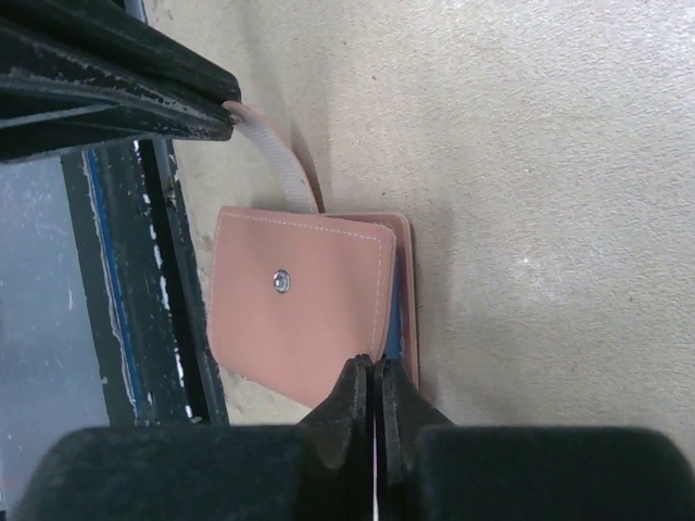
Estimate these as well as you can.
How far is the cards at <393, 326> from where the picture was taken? 15.1 centimetres
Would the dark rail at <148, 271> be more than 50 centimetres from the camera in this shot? no
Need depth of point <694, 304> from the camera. 10.5 centimetres
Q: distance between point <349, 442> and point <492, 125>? 10.1 centimetres
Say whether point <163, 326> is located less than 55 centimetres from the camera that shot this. yes
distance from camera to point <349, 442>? 7.8 centimetres
